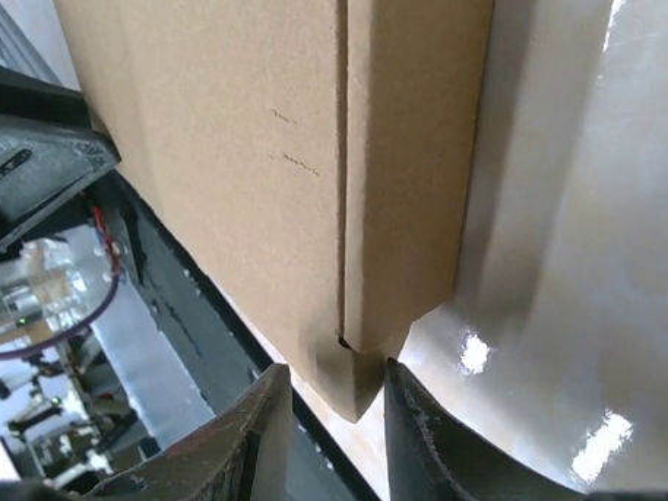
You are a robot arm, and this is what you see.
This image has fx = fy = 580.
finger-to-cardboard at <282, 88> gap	73 millimeters
